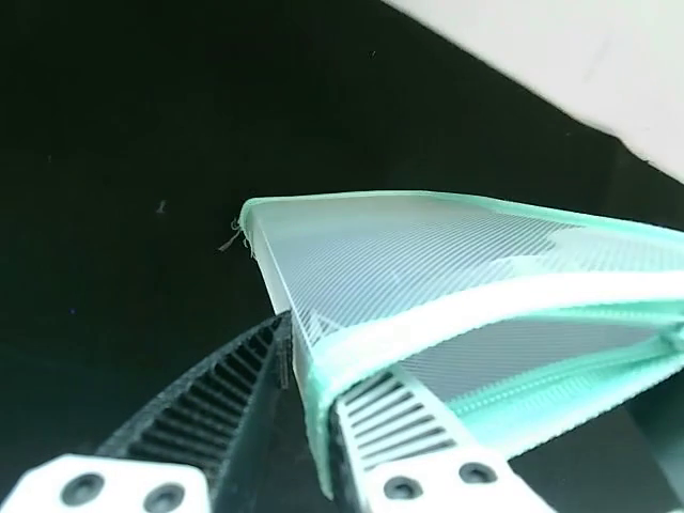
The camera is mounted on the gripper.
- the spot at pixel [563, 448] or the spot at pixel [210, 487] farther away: The spot at pixel [563, 448]
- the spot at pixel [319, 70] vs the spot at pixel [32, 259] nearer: The spot at pixel [32, 259]
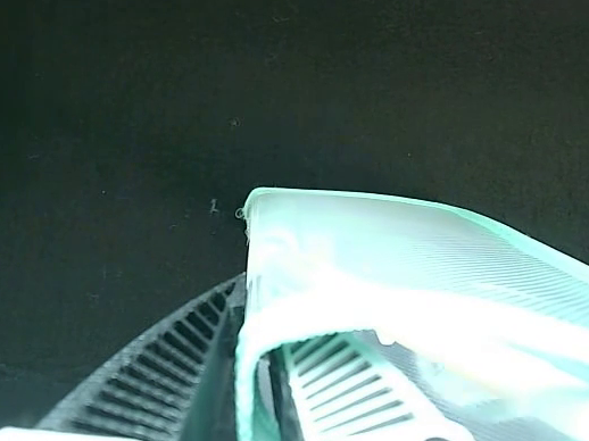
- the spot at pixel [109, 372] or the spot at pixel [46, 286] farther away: The spot at pixel [46, 286]
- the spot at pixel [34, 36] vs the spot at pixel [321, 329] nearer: The spot at pixel [321, 329]
